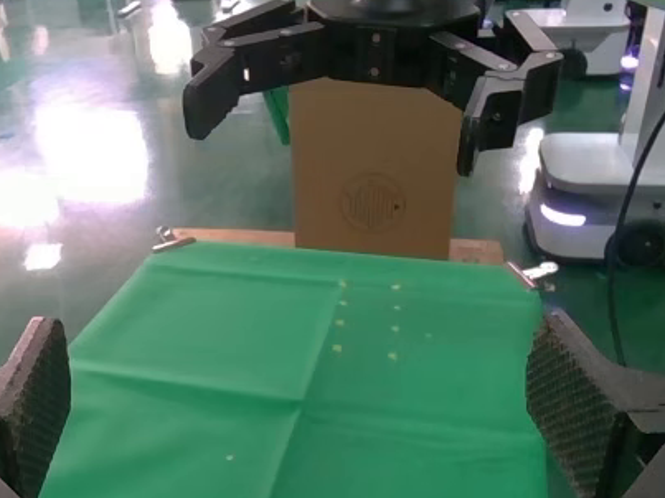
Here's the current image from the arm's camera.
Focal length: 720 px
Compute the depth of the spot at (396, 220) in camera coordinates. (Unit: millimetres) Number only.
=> 1712
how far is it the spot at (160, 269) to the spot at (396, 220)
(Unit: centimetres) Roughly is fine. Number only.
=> 79
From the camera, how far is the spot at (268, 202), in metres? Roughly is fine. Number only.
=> 2.97
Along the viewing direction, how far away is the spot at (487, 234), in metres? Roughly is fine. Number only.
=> 2.51
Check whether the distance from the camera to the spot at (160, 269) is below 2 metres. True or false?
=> true
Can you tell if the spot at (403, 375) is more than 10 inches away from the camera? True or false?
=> true
